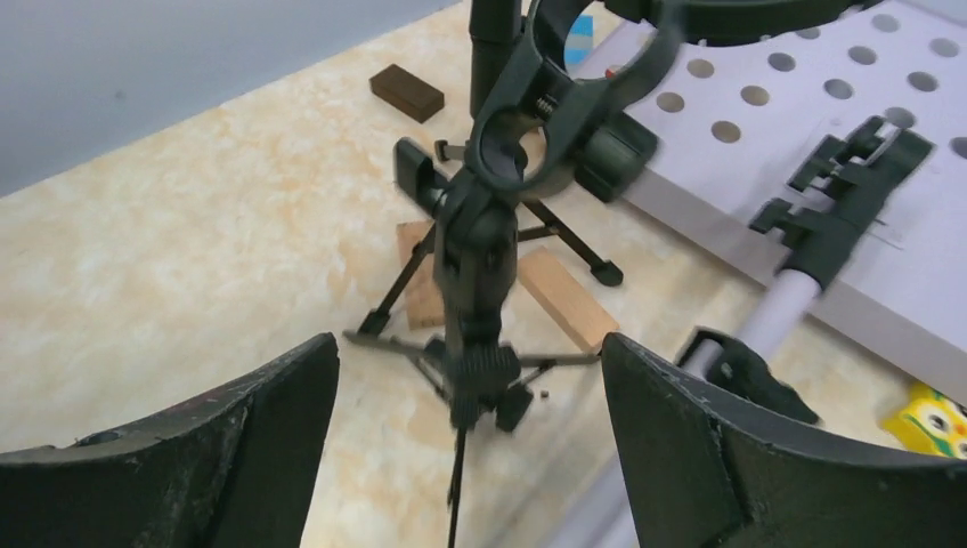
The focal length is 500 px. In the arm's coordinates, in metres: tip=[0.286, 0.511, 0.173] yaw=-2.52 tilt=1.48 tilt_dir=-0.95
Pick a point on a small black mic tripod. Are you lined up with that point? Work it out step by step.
Small black mic tripod: pixel (479, 263)
Going straight down, the gripper lands at: (470, 345)
Offset right in the picture ~ 0.001 m
Offset up in the picture ~ 0.003 m
Picture right, in the arm's axes = (cos(yaw), sin(yaw)) = (cos(-2.52), sin(-2.52)) = (-0.813, -0.582)
Picture up, in the arm's axes = (-sin(yaw), cos(yaw)) = (0.582, -0.813)
Move = offset right * picture right + offset up * picture up = 0.001 * (-0.813, -0.582) + 0.003 * (0.582, -0.813) = (0.001, -0.003) m
New position = tip + move = (0.286, 0.511) + (0.001, -0.003) = (0.287, 0.508) m
Distance to move = sqrt(0.001**2 + (-0.003)**2) = 0.003 m
Lined up (within 0.02 m)? 0.003 < 0.02, so yes
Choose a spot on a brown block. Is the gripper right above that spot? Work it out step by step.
Brown block: pixel (406, 93)
Going straight down, the gripper lands at: (470, 345)
Offset right in the picture ~ -0.054 m
Offset up in the picture ~ 0.289 m
Picture right, in the arm's axes = (cos(yaw), sin(yaw)) = (cos(-2.52), sin(-2.52)) = (-0.813, -0.582)
Picture up, in the arm's axes = (-sin(yaw), cos(yaw)) = (0.582, -0.813)
Move = offset right * picture right + offset up * picture up = -0.054 * (-0.813, -0.582) + 0.289 * (0.582, -0.813) = (0.212, -0.204) m
New position = tip + move = (0.286, 0.511) + (0.212, -0.204) = (0.498, 0.307) m
Distance to move = sqrt(0.212**2 + (-0.204)**2) = 0.294 m
Lined up (within 0.02 m)? 0.294 >= 0.02, so no
